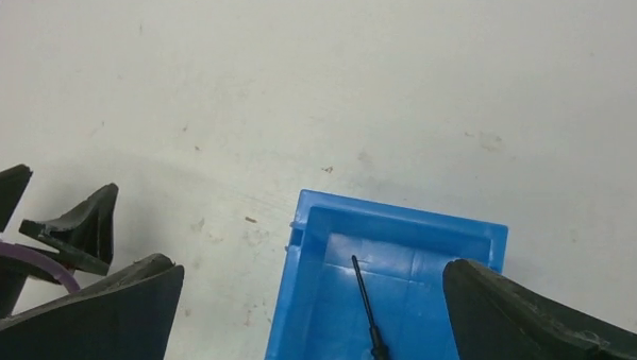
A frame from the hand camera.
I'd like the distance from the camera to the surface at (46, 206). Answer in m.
0.494 m
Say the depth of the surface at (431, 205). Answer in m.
0.441 m
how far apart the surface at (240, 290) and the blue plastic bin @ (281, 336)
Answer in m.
0.130 m
